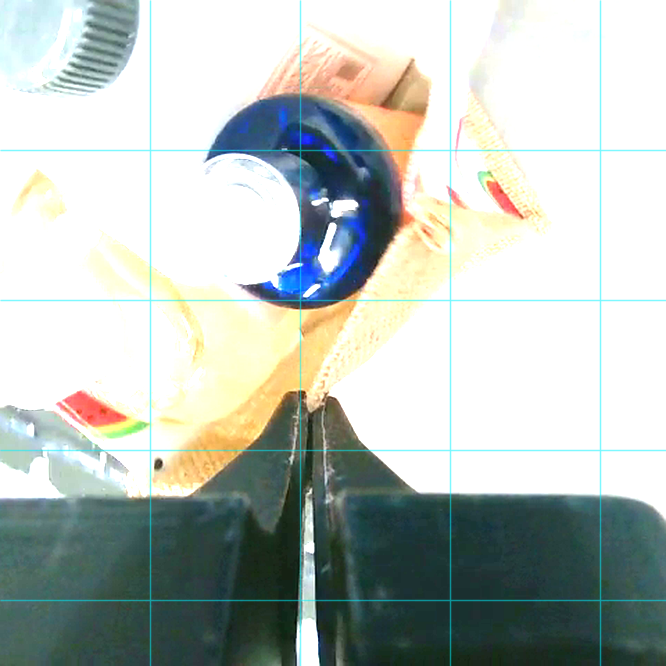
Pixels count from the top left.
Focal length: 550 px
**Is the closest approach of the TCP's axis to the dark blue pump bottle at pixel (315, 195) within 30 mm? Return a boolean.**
false

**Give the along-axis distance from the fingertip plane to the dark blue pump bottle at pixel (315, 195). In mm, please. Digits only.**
30

